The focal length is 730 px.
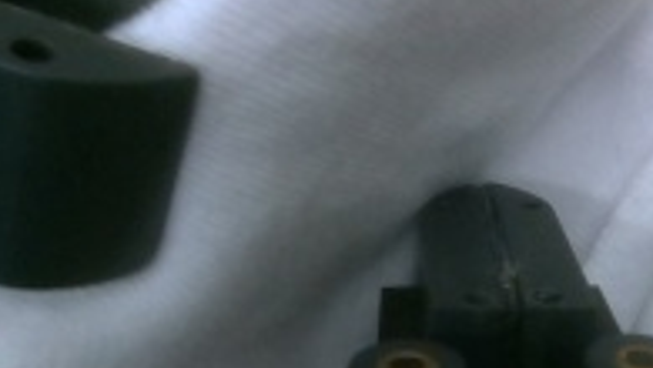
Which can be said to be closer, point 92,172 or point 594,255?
point 92,172

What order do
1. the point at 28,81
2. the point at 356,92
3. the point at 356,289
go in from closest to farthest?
the point at 28,81
the point at 356,92
the point at 356,289

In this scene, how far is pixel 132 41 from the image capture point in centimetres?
6.7

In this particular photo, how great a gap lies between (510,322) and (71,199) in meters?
0.042

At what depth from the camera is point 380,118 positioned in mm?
82

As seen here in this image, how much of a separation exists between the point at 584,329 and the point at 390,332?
0.021 meters

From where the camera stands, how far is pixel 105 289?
0.243 ft

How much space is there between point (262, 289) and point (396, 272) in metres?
0.018

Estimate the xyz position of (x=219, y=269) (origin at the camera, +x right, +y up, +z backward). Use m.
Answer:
(-0.011, -0.009, -0.077)

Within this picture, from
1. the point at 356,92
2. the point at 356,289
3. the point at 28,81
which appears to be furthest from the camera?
the point at 356,289

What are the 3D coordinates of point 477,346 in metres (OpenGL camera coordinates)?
(0.015, -0.016, -0.071)

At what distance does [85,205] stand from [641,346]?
5.2 cm

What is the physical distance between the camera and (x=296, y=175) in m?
0.078

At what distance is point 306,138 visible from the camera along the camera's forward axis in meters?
0.076

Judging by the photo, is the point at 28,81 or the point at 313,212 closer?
the point at 28,81

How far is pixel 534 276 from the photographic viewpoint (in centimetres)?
7.4

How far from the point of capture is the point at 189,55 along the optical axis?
0.217 feet

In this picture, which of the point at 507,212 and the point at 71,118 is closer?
the point at 71,118

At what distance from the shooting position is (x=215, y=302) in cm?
8.0

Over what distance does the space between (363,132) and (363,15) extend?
1.5 centimetres

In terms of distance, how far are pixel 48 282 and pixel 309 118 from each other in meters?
0.028

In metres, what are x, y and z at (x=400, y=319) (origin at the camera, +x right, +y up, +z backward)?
(0.008, -0.015, -0.081)

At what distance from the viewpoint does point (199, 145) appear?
70 mm
